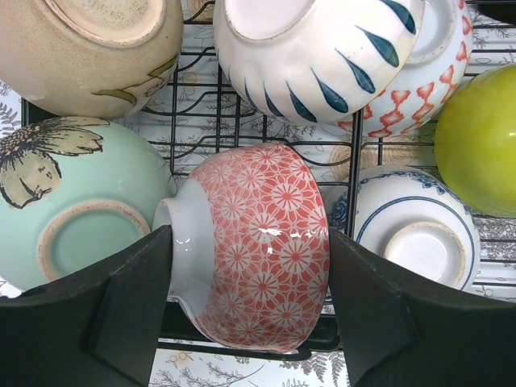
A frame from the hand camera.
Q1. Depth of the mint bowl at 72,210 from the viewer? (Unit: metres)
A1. 0.150

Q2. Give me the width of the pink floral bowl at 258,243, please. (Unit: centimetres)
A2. 6.6

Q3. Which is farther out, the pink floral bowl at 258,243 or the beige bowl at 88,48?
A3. beige bowl

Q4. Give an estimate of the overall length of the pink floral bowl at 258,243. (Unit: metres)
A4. 0.093

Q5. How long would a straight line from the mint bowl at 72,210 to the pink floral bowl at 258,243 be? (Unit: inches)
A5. 3.6

